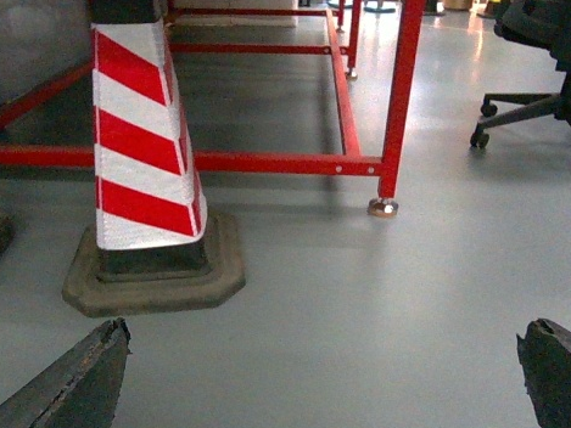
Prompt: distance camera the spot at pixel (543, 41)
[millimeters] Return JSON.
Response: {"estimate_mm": 1511}

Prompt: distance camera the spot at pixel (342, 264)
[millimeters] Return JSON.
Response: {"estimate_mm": 1113}

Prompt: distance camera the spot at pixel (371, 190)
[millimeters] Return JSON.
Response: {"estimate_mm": 1444}

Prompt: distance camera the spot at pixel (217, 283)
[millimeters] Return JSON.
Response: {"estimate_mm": 1000}

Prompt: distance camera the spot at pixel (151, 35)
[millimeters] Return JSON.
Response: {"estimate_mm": 834}

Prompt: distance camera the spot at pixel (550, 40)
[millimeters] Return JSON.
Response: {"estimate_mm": 1484}

